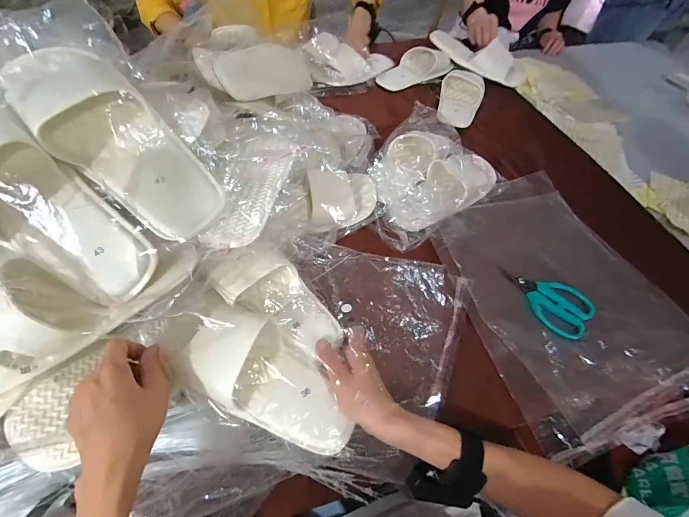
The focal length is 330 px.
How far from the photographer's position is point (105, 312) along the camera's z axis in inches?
13.51

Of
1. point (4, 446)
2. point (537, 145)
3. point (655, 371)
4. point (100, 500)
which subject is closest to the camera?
point (100, 500)

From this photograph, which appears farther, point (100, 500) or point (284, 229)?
point (284, 229)

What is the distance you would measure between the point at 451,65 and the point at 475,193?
51.8 cm

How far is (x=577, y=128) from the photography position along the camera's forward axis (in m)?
0.986

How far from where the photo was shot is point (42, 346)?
30.1 centimetres

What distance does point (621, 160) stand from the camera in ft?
2.911

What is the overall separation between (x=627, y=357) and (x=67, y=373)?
68.3 cm

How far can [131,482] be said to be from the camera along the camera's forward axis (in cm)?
25.3

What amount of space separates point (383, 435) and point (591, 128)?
3.515 feet

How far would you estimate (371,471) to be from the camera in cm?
36.7

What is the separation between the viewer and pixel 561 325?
48.3cm

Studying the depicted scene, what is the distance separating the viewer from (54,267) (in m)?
0.330

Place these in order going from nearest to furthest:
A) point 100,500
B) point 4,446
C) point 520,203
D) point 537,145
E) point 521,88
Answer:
point 100,500
point 4,446
point 520,203
point 537,145
point 521,88

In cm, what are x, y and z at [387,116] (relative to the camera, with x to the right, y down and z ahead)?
(10.2, -33.8, 78.0)

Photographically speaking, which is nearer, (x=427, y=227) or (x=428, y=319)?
(x=428, y=319)

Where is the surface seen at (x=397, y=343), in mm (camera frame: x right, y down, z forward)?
(70, 113, 433)

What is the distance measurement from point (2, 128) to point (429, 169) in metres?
0.568

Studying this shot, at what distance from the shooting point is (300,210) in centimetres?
52.2

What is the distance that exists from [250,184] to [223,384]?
0.770 feet

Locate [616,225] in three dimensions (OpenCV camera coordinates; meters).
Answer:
(0.605, -0.073, 0.741)

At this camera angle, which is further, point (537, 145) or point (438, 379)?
point (537, 145)

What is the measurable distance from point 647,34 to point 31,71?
2366mm
